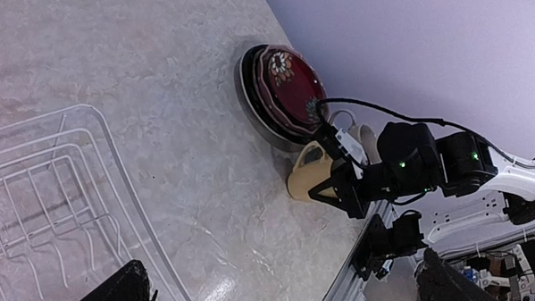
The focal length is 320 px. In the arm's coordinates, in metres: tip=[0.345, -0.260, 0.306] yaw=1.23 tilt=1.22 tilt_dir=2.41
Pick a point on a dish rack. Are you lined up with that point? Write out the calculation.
Dish rack: at (70, 220)
Where the gripper would land if lowered vertically: (84, 281)
Gap right in the picture: about -0.029 m
Gap up in the picture: about 0.063 m
Picture right, in the arm's axes = (cos(yaw), sin(yaw)) = (cos(1.23), sin(1.23)) = (0.334, 0.942)
Picture up, in the arm's axes = (-sin(yaw), cos(yaw)) = (-0.942, 0.334)
Move = gap right * picture right + gap up * picture up = -0.029 * (0.334, 0.942) + 0.063 * (-0.942, 0.334) = (-0.069, -0.006) m
New position = tip + move = (0.345, -0.260) + (-0.069, -0.006) = (0.276, -0.266) m
Length of the move = sqrt((-0.069)^2 + (-0.006)^2) = 0.069 m
Lined up (within 0.02 m)? 0.069 >= 0.02, so no
